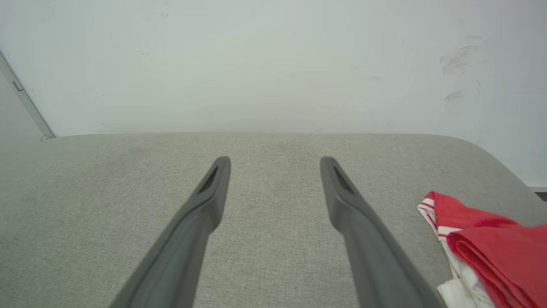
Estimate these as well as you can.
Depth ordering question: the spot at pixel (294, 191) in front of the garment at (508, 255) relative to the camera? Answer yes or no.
no
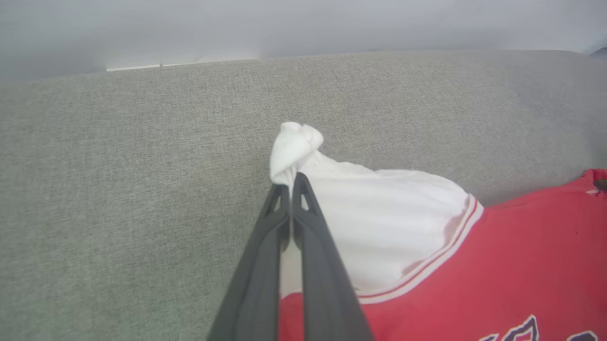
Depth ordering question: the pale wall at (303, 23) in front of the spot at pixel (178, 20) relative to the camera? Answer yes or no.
no
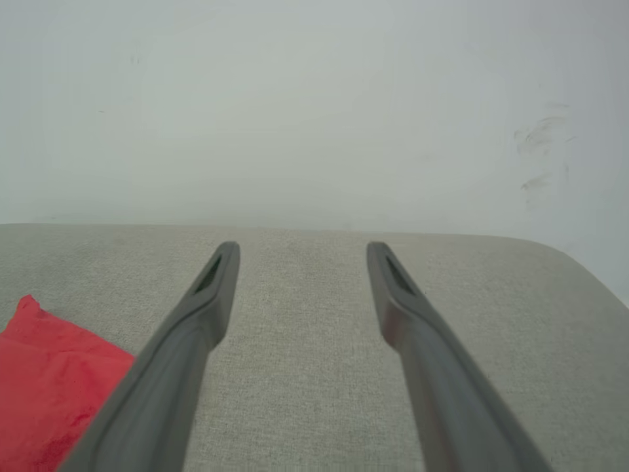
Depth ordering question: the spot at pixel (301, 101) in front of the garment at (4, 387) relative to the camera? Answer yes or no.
no
